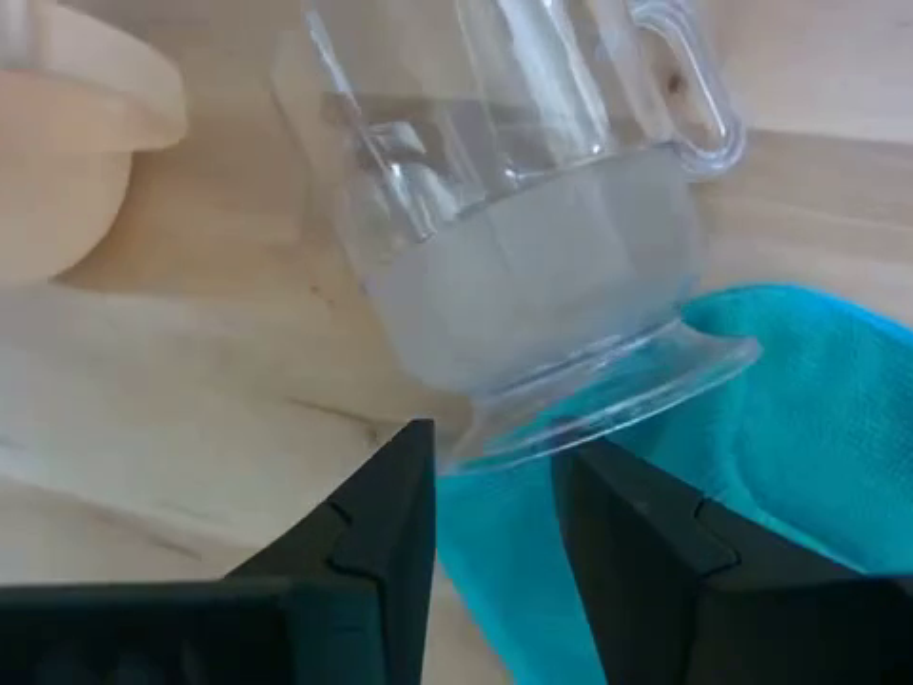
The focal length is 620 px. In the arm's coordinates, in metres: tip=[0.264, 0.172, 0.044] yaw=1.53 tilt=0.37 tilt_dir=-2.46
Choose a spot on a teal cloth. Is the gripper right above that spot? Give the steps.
Teal cloth: at (868, 446)
Going straight down, the gripper lands at: (543, 395)
Error right in the picture ≈ 0.075 m
Error up in the picture ≈ -0.008 m
Picture right, in the arm's axes = (cos(yaw), sin(yaw)) = (cos(1.53), sin(1.53)) = (0.041, 0.999)
Picture up, in the arm's axes = (-sin(yaw), cos(yaw)) = (-0.999, 0.041)
Move = error right · picture right + error up · picture up = 0.075 · (0.041, 0.999) + (-0.008) · (-0.999, 0.041) = (0.011, 0.075) m
New position = tip + move = (0.264, 0.172) + (0.011, 0.075) = (0.275, 0.247) m
Distance to move = √(0.011² + 0.075²) = 0.076 m
Lined up (within 0.02 m)? 0.076 ≥ 0.02, so no
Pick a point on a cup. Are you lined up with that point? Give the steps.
Cup: at (518, 164)
Going straight down, the gripper lands at: (543, 395)
Error right in the picture ≈ -0.006 m
Error up in the picture ≈ 0.058 m
Picture right, in the arm's axes = (cos(yaw), sin(yaw)) = (cos(1.53), sin(1.53)) = (0.041, 0.999)
Picture up, in the arm's axes = (-sin(yaw), cos(yaw)) = (-0.999, 0.041)
Move = error right · picture right + error up · picture up = -0.006 · (0.041, 0.999) + 0.058 · (-0.999, 0.041) = (-0.058, -0.004) m
New position = tip + move = (0.264, 0.172) + (-0.058, -0.004) = (0.206, 0.168) m
Distance to move = √((-0.058)² + (-0.004)²) = 0.058 m
Lined up (within 0.02 m)? 0.058 ≥ 0.02, so no
